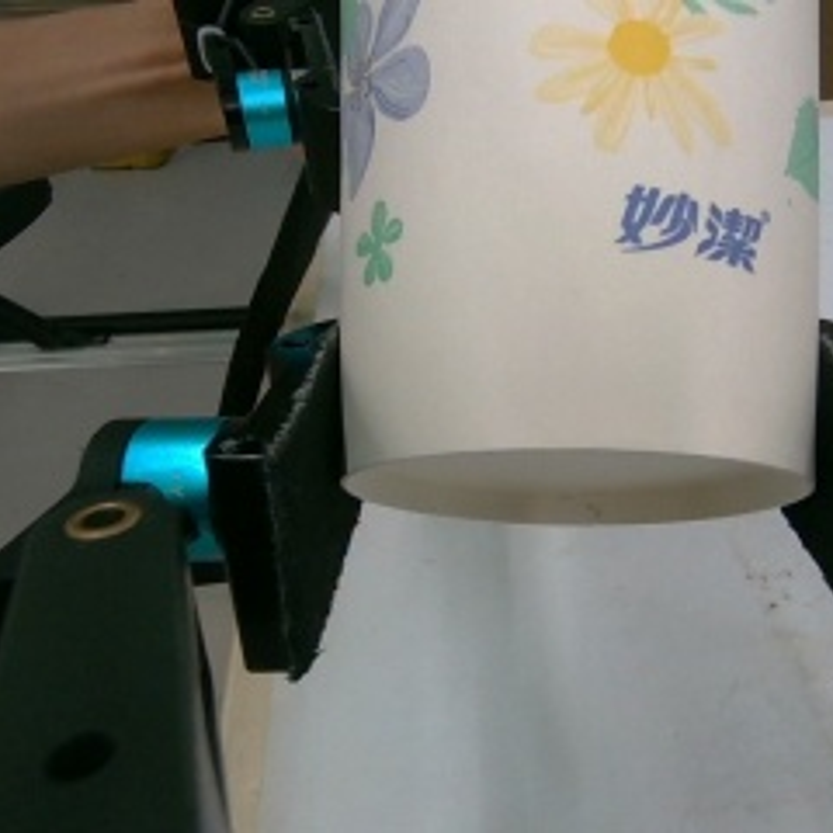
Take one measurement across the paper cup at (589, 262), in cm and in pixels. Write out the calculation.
Real size: about 5.6 cm
Edges: (345, 262), (813, 262)
Size in pixels = 813 - 345 = 468 px
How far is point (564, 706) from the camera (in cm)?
19.9
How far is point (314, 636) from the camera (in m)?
0.089
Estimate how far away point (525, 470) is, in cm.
8.7
